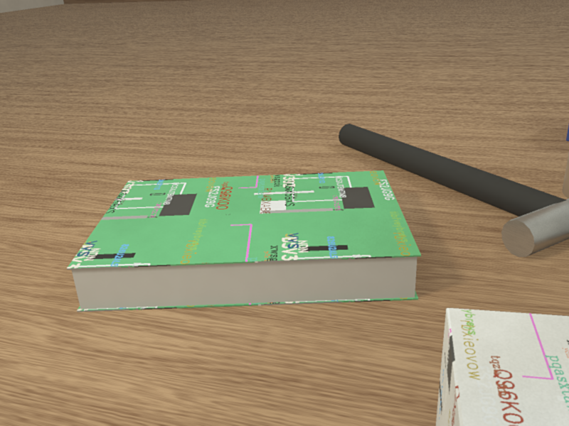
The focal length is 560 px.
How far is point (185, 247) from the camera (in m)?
0.356
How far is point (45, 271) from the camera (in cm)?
40.1
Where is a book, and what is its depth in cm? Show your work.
Position in the image: (248, 243)
Endpoints: (82, 246), (411, 234)
Apparent span = √((411 − 82)² + (246 − 234)²) = 329 px
Real span ≈ 21.2 cm
Depth = focal length × real span / apparent span = 560 × 21.2 / 329 = 36.1 cm
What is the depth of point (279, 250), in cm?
34.6
